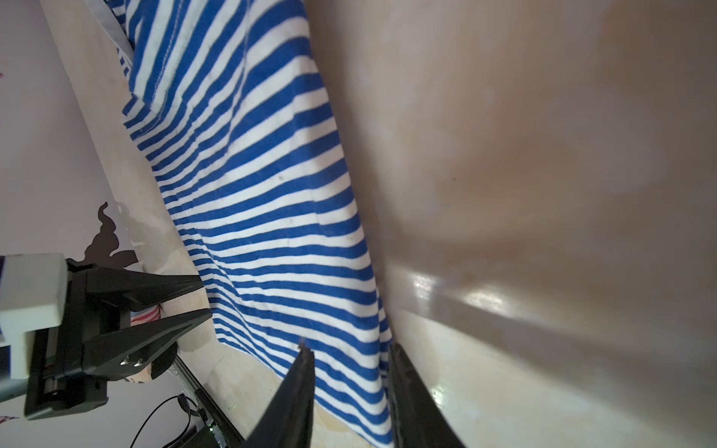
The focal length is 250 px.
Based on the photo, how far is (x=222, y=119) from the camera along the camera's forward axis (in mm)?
112

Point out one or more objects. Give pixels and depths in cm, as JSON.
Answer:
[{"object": "striped fabric", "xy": [272, 234], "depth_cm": 12.5}]

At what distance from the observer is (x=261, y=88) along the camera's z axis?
80mm

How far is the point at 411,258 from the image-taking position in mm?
101

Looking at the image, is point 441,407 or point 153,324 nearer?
point 441,407

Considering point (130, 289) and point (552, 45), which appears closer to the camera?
point (552, 45)

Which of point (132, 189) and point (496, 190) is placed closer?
point (496, 190)

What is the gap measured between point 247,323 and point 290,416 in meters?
0.14

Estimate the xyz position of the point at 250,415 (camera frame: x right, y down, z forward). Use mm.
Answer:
(-138, 228, 327)

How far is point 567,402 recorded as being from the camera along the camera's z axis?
0.08 metres

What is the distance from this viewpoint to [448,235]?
89 mm

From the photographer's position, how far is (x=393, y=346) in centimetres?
9.2

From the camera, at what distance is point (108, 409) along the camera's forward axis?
564 mm

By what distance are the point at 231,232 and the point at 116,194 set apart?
0.48m

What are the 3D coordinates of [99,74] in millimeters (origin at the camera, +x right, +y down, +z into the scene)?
(-318, -172, 293)

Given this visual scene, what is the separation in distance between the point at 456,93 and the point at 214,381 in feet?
1.64

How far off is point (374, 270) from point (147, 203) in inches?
14.57

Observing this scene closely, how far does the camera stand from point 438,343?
0.352 ft
